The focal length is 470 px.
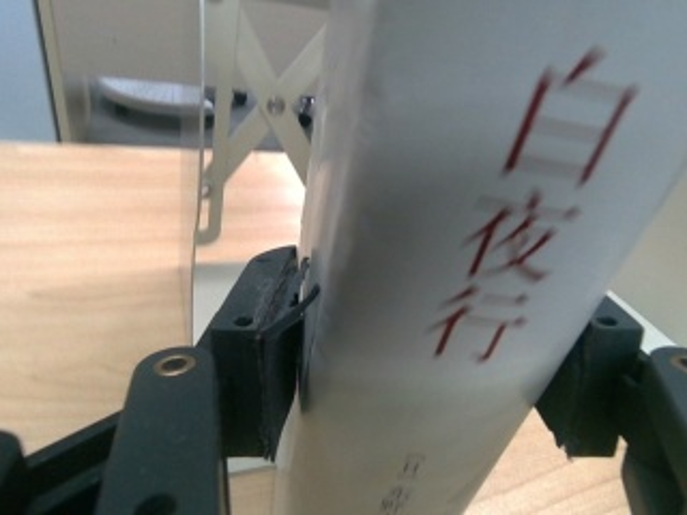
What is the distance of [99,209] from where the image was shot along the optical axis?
311 mm

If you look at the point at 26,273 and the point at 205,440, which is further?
the point at 26,273

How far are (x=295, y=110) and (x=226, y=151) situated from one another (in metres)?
0.04

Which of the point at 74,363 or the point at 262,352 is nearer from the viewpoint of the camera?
the point at 262,352

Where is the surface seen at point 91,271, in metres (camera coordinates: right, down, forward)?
(-0.140, 0.008, 0.261)

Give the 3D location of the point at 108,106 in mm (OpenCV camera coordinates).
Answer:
(-902, -581, 1798)

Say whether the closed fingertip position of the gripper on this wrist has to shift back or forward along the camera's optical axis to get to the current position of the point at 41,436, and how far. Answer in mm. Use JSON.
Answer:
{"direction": "forward", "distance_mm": 68}

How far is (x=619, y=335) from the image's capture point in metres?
0.07

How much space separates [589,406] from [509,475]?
6.16 inches

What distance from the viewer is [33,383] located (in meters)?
0.20

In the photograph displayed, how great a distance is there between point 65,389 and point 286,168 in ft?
0.87

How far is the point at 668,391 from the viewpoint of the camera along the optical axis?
63 millimetres

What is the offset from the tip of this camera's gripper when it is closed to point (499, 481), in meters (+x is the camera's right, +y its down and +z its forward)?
(0.058, 0.092, 0.092)

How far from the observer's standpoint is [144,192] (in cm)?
33.9

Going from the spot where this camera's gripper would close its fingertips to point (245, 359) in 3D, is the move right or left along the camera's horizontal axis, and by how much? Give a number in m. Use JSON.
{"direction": "left", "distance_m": 0.027}

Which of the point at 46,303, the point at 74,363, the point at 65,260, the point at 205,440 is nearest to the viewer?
the point at 205,440

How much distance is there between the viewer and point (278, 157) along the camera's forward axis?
43.4 centimetres

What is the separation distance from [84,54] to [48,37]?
87mm

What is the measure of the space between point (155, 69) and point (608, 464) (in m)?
1.41

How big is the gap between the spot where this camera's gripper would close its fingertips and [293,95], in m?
0.17

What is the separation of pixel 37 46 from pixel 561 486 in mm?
1413

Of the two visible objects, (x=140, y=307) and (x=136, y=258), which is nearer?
(x=140, y=307)

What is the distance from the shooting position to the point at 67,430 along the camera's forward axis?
18.6 cm

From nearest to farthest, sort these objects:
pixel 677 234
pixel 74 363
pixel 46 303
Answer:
pixel 74 363 < pixel 46 303 < pixel 677 234

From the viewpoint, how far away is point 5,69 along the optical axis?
115.4 cm

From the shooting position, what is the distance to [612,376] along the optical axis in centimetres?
7.4

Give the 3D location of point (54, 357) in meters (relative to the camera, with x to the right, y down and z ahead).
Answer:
(-0.130, 0.045, 0.212)
